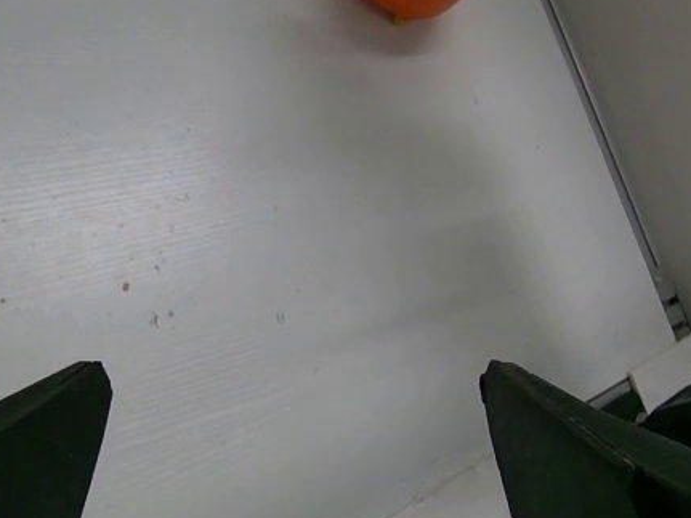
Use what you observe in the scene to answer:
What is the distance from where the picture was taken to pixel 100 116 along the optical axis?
409 millimetres

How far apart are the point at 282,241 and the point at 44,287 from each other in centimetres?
16.6

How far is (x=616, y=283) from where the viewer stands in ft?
2.193

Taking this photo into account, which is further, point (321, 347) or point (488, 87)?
point (488, 87)

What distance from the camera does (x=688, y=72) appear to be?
2.354 ft

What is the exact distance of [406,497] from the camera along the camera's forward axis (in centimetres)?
44.7

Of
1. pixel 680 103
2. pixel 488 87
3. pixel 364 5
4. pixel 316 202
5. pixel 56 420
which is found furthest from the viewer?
pixel 680 103

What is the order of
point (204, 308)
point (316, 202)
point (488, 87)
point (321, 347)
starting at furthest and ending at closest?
point (488, 87) > point (316, 202) > point (321, 347) > point (204, 308)

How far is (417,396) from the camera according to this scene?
48.0 centimetres

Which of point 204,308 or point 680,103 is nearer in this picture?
point 204,308

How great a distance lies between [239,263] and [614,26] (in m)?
0.583

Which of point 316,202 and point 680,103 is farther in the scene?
point 680,103

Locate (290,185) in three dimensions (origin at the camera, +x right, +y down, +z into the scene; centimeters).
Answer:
(-4.1, -5.5, 47.6)

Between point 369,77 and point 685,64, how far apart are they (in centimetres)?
39.4

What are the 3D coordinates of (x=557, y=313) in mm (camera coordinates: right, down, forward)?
(200, 52, 600)

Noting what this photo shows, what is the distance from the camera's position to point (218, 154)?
0.449 metres

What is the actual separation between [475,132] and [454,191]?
7.8 centimetres

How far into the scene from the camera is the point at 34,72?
15.49 inches

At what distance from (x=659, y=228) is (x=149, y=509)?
26.46 inches

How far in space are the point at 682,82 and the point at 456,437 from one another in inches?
19.75

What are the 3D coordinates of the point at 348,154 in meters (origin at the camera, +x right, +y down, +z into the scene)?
(0.002, -0.084, 0.516)

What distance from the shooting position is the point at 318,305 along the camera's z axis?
17.94 inches

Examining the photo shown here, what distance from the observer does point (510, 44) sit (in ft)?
2.266
